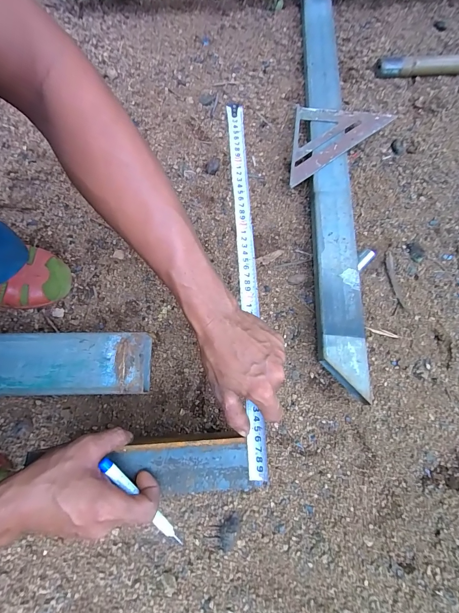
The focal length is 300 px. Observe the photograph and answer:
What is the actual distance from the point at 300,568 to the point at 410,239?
0.516 meters

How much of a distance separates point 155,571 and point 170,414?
0.180m

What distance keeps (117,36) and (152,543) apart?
35.66 inches

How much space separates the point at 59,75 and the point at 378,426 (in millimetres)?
526

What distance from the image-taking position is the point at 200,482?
0.313 m

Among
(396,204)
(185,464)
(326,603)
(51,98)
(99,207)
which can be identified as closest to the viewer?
(51,98)

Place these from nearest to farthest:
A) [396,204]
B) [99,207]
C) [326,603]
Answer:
[99,207]
[326,603]
[396,204]

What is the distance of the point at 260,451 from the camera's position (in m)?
0.324

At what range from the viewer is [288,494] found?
40.3cm

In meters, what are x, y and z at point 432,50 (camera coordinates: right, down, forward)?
(0.471, -0.595, 0.691)

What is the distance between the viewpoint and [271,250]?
0.508 m

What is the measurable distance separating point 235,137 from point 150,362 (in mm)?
349

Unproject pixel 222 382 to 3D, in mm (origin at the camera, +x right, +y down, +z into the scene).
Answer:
(-7, 77, 305)

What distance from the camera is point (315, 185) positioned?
504 mm

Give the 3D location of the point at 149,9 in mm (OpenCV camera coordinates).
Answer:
(-177, -656, 658)

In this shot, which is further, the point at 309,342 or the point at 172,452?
the point at 309,342

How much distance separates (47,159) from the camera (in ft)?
1.735

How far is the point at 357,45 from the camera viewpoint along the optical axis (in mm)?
667

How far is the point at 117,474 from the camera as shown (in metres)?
0.293

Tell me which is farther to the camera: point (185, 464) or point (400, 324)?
point (400, 324)

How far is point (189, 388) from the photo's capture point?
0.440m

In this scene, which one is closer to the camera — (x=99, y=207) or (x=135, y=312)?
(x=99, y=207)

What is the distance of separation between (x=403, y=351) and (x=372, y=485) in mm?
198
